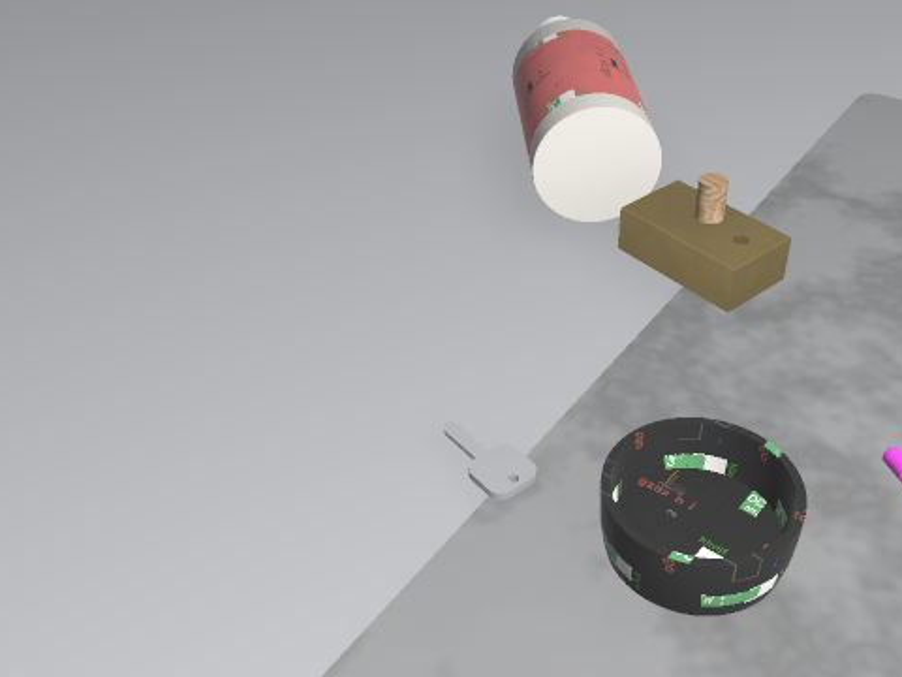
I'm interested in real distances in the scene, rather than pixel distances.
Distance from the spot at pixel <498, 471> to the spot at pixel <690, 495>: 7.2 centimeters
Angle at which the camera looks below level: 38 deg
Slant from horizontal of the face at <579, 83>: 11 deg
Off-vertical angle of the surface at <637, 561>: 3 deg
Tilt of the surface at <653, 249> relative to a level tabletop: 90 deg
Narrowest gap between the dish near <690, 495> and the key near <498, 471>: 3.1 centimeters
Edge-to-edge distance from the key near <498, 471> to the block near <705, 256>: 13.4 centimeters
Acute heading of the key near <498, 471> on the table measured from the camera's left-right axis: 53 deg
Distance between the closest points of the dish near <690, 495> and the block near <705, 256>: 10.6 centimeters
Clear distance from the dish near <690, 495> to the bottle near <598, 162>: 18.2 centimeters
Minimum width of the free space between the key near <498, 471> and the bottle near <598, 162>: 15.7 centimeters
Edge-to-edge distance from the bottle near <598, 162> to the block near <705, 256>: 0.8 centimeters
